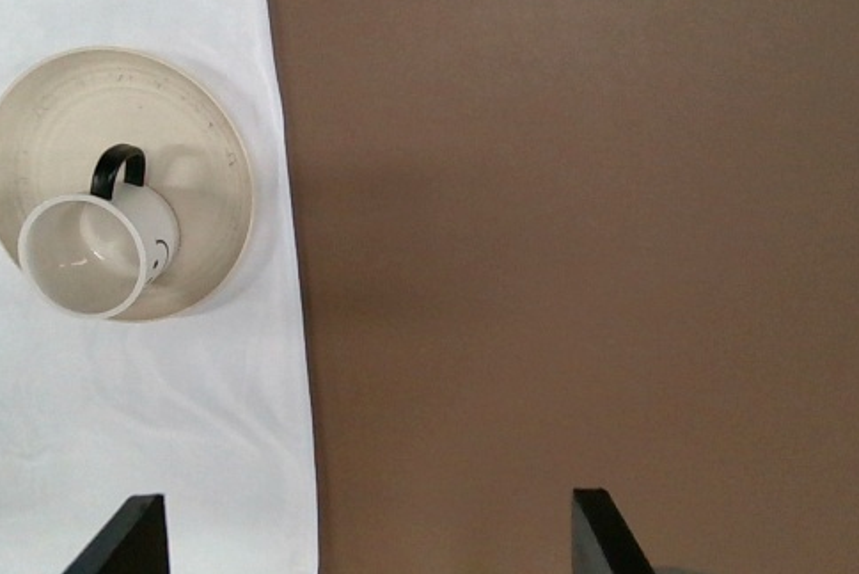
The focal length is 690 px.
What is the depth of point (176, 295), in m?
0.595
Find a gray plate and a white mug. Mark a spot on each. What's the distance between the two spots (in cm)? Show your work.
Gray plate: at (71, 114), depth ~ 56.7 cm
White mug: at (87, 256), depth ~ 59.4 cm
Gap across the image ~ 11.8 cm
Depth gap = 59.4 - 56.7 = 2.7 cm
Distance = sqrt(gap across the image**2 + depth gap**2) = sqrt(11.8**2 + 2.7**2) = 12.1 cm
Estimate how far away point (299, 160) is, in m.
0.577
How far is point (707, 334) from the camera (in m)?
0.601
